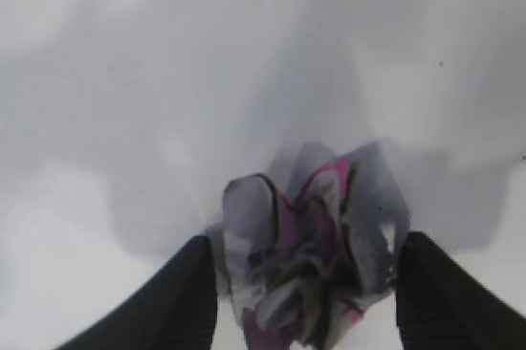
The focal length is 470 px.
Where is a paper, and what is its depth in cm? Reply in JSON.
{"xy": [307, 274], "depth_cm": 9.6}
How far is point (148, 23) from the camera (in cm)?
10.6
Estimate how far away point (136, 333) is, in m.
0.08
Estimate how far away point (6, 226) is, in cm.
11.9
